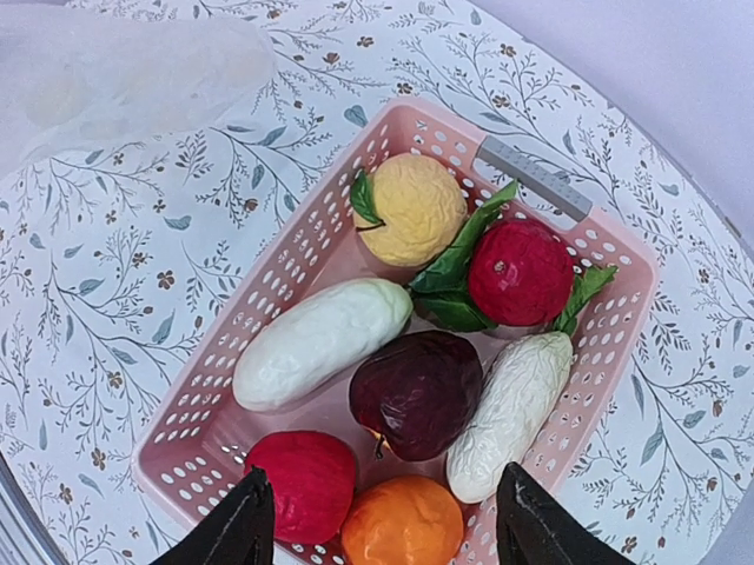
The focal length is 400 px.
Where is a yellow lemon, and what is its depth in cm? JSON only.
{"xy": [420, 205], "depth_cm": 23.1}
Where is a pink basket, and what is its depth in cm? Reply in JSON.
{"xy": [190, 456], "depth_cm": 23.6}
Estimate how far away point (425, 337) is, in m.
0.24
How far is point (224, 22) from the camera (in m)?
0.36
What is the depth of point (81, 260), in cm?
29.9
